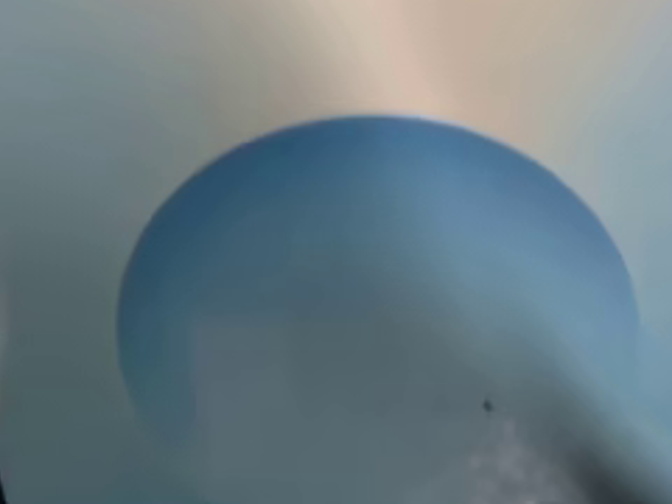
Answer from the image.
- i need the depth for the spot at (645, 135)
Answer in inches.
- 2.6 in
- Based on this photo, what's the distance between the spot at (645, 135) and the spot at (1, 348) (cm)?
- 5.6 cm
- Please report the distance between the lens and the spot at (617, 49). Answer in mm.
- 65 mm
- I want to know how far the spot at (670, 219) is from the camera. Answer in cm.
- 7.0 cm
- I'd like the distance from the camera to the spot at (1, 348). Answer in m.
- 0.079 m
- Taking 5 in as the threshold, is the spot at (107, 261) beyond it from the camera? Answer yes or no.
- no
